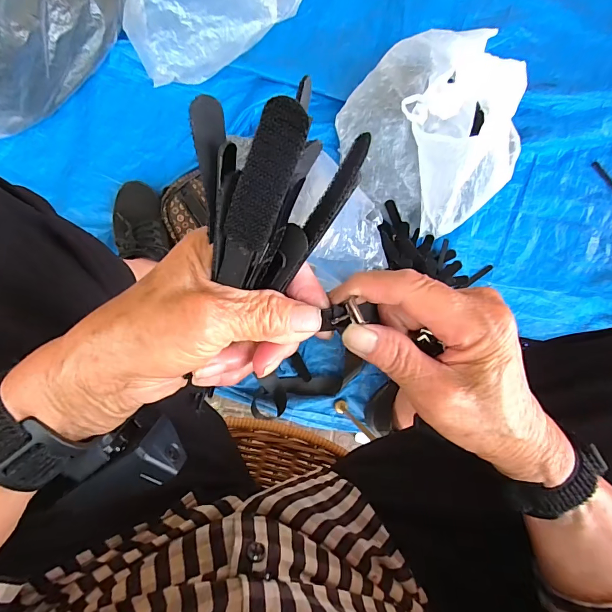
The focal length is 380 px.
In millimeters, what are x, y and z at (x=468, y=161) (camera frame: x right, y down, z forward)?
(234, -208, 541)

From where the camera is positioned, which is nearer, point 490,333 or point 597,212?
point 490,333

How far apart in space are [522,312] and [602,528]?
0.571 metres

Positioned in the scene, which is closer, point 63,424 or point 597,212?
point 63,424

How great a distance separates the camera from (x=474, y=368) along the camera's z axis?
17.6 cm

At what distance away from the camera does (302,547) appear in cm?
25.0

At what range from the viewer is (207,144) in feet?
0.483

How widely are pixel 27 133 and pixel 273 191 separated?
0.696 m

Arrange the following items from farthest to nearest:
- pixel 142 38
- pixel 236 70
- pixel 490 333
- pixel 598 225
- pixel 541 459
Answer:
pixel 598 225
pixel 236 70
pixel 142 38
pixel 541 459
pixel 490 333

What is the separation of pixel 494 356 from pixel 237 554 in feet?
0.629

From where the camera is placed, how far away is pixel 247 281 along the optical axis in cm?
17.0

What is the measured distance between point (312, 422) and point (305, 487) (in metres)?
0.364

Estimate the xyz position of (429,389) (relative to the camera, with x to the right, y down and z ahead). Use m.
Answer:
(0.058, 0.039, 0.177)

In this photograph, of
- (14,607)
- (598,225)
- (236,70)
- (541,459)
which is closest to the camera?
(541,459)

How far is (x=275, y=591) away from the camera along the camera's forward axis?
8.41 inches

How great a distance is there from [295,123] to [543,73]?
828 mm

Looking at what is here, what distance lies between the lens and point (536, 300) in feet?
2.335

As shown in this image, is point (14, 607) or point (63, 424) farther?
point (14, 607)

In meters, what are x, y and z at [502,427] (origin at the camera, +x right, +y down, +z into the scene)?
(0.095, 0.058, 0.182)

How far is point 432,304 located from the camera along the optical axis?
0.173 meters

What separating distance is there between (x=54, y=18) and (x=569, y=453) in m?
0.773

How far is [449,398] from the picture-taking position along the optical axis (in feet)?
0.571

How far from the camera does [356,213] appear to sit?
554mm
